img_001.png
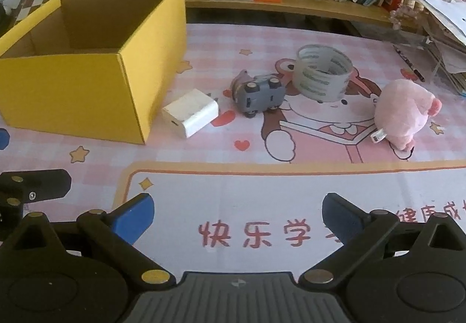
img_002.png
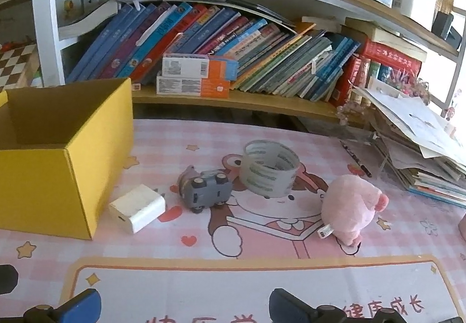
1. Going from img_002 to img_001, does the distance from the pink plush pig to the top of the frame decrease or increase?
decrease
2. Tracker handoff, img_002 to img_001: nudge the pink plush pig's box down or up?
up
